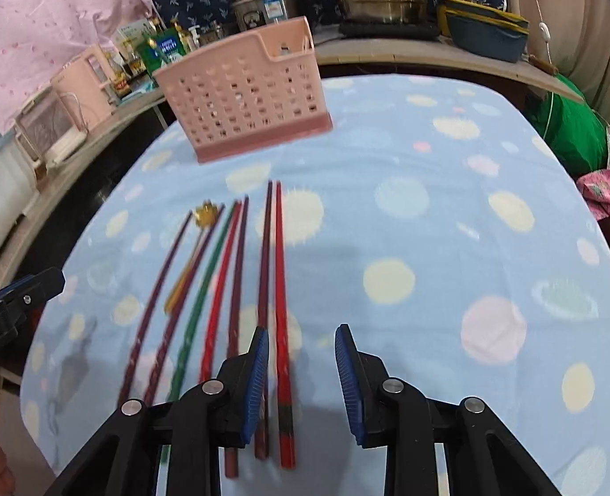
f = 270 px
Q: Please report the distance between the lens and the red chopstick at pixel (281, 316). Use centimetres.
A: 18.0 cm.
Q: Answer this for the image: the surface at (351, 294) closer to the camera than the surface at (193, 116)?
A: Yes.
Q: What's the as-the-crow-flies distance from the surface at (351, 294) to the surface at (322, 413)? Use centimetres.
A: 8.0 cm.
